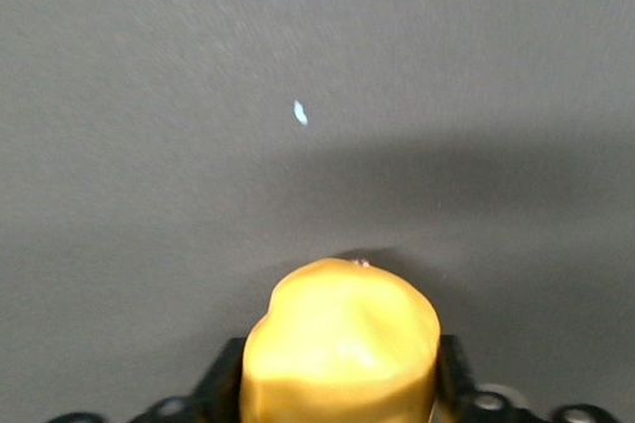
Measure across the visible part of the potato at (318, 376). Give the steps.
Actual span ≈ 5.5 cm
Edges: (241, 371), (435, 385)
Apparent span = sqrt((435 - 241)^2 + (385 - 371)^2) = 195 px
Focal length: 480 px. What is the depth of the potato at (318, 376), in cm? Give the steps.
Depth = focal length * actual span / apparent span = 480 * 5.5 / 195 = 13.5 cm
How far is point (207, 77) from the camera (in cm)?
16.0
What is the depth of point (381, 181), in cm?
16.8
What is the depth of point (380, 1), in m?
0.156
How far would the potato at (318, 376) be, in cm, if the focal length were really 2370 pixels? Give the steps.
Depth = focal length * actual span / apparent span = 2370 * 5.5 / 195 = 66.8 cm
